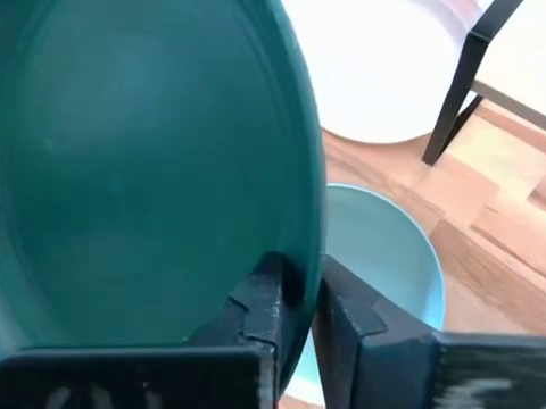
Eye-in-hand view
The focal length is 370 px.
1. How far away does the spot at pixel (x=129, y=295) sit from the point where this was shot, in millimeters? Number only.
154
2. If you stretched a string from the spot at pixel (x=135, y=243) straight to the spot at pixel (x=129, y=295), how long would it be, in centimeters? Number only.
2
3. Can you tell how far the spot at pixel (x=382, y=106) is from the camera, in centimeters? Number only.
36
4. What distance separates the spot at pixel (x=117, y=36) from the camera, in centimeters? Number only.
13
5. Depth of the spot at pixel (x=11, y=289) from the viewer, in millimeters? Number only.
174
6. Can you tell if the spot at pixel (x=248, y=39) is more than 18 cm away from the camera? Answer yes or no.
No
